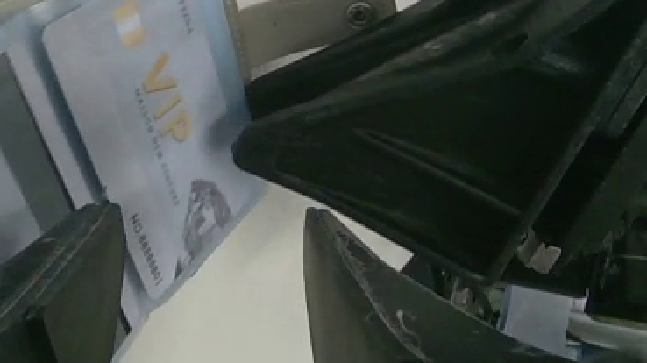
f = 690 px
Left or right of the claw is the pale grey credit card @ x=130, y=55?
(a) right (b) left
(b) left
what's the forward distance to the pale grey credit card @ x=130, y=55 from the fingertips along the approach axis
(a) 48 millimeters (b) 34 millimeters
(a) 48 millimeters
